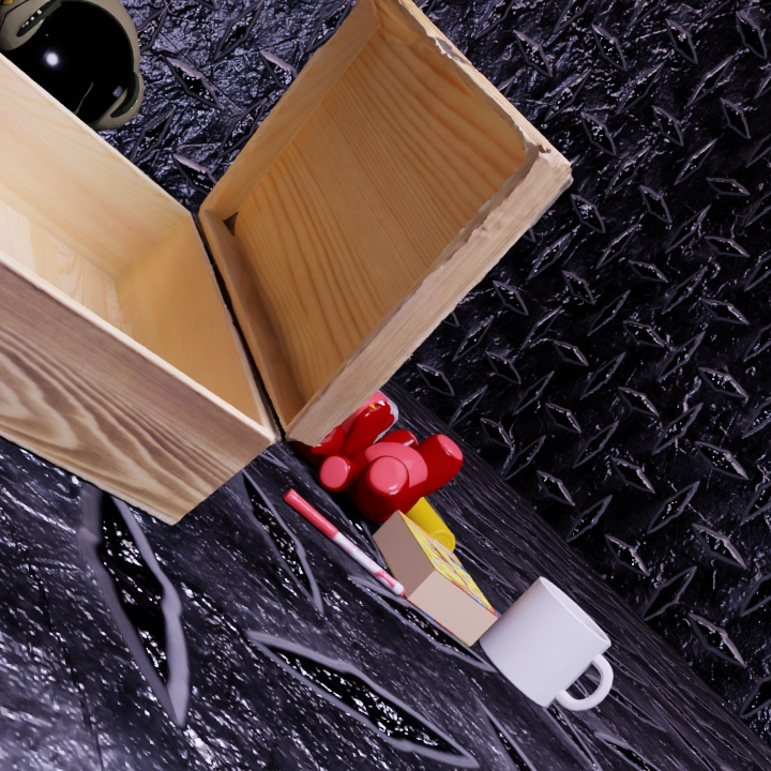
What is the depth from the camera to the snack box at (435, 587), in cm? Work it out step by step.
Edges: (380, 525), (486, 630)
Actual size across the line of sight ≈ 15.0 cm
Apparent size = √((486 - 380)² + (630 - 525)²) = 149 px
Focal length ≈ 980 px
Distance from the camera = focal length × actual size / apparent size = 980 × 15.0 / 149 = 98.7 cm
